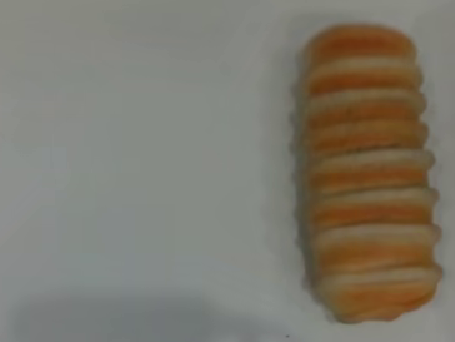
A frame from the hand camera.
Let's figure out how wide the bread located at (373, 233) is. (Unit: centimetres) Looks like 6.2 centimeters.
Longest visible extent of the bread located at (373, 233), in centimetres? It's 14.8 centimeters long.
what is distance of the bread located at (373, 233) to the camera
(Unit: centimetres) 36.1 centimeters or so.
